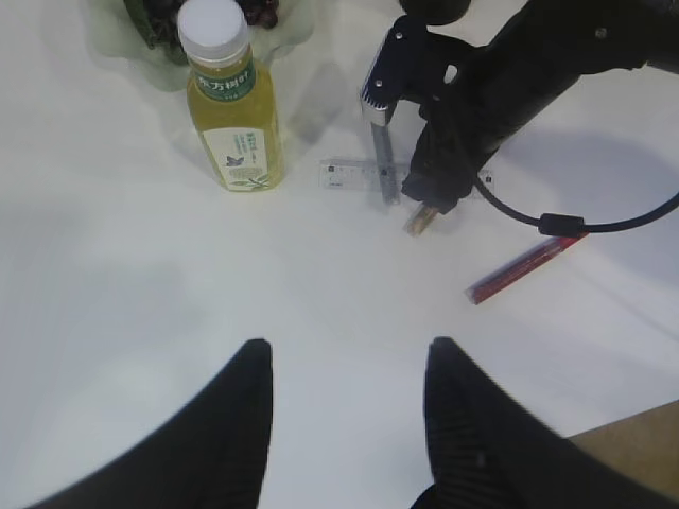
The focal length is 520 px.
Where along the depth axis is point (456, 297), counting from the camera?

18.7 inches

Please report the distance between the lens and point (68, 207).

18.9 inches

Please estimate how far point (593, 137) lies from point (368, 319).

11.6 inches

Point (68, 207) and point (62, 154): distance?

2.1 inches

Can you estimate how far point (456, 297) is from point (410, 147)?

6.0 inches

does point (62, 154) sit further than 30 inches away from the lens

no

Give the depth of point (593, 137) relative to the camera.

20.8 inches

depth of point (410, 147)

20.3 inches

